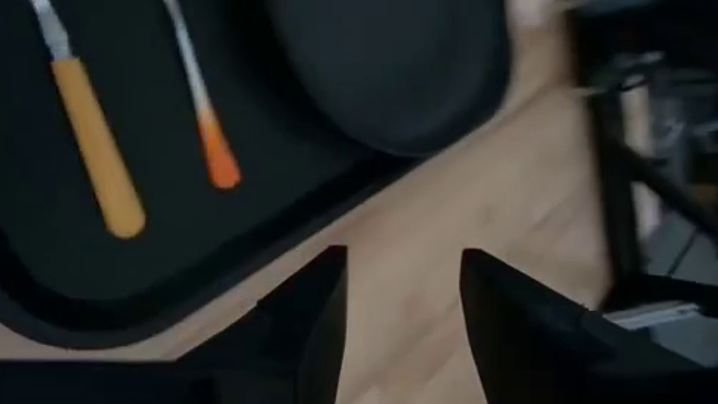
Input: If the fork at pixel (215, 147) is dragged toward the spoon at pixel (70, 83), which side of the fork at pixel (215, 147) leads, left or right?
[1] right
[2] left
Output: [2] left
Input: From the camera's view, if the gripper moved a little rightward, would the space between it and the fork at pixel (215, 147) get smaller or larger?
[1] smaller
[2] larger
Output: [2] larger
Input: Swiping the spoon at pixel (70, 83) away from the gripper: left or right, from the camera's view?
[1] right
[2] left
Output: [2] left
